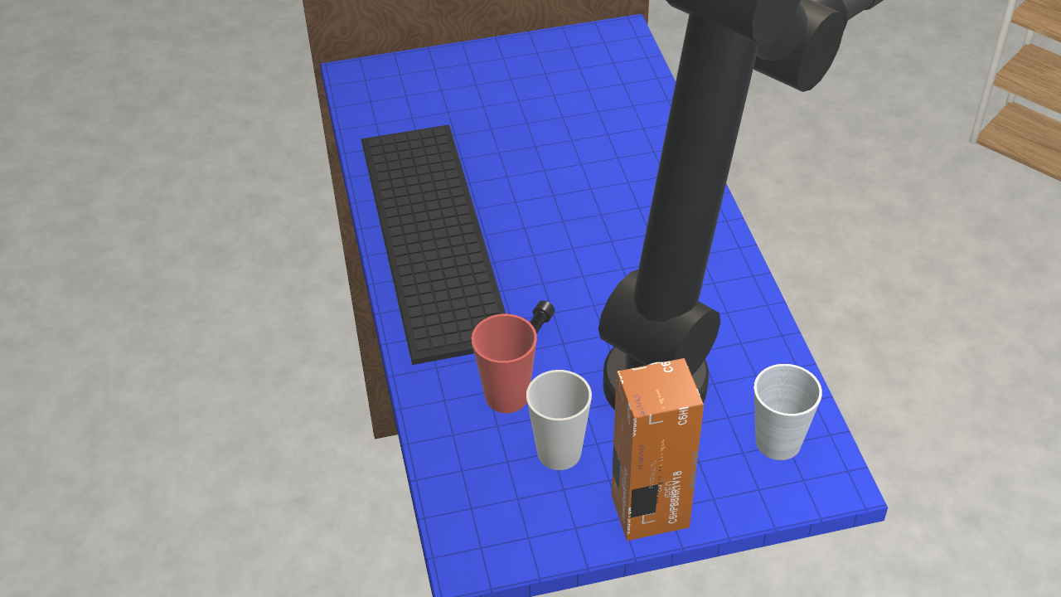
Camera-wise, point (444, 201) or the box near (655, 448), which is closer?
a. point (444, 201)
b. the box near (655, 448)
b.

Could you work out the distance between the cup near (559, 403) and point (851, 195)?
a. 15ft
b. 10ft
c. 6ft
d. 24ft
c.

Please determine whether point (1008, 556) is closer to the camera than the cup near (559, 403).
a. No
b. Yes
a.

